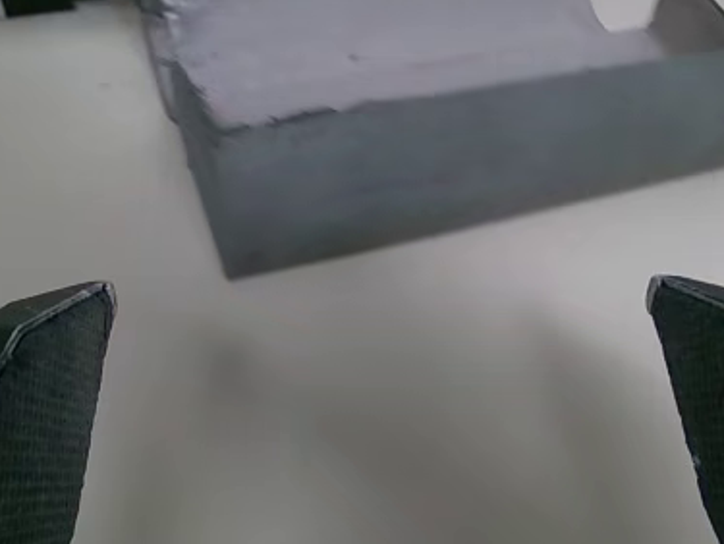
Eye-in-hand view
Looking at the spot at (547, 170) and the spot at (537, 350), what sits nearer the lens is the spot at (537, 350).
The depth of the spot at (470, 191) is 7.1 inches.
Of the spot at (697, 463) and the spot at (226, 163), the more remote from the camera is the spot at (226, 163).
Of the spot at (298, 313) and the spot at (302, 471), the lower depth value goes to the spot at (302, 471).
